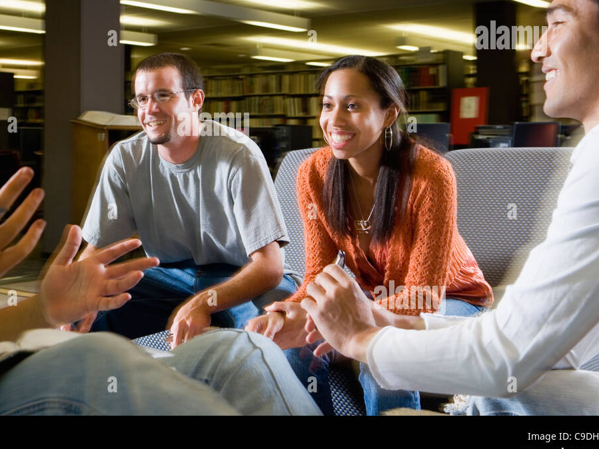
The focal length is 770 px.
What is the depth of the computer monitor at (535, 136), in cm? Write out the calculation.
Edges: (512, 134), (558, 134)
Actual size ≈ 28.3 cm
Apparent size = 558 - 512 = 46 px
Distance from the camera = focal length · actual size / apparent size = 770 · 28.3 / 46 = 473.7 cm
